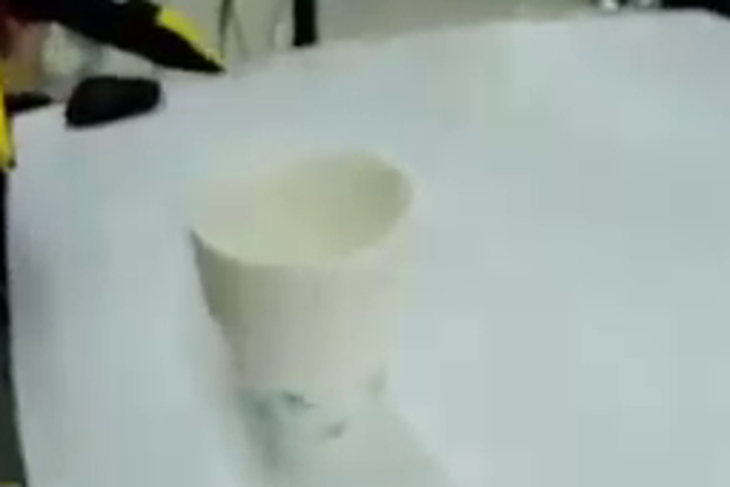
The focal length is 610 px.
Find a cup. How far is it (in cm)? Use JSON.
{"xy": [304, 285], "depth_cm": 16.6}
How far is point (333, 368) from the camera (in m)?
0.192
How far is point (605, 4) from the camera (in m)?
4.580
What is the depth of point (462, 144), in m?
0.487
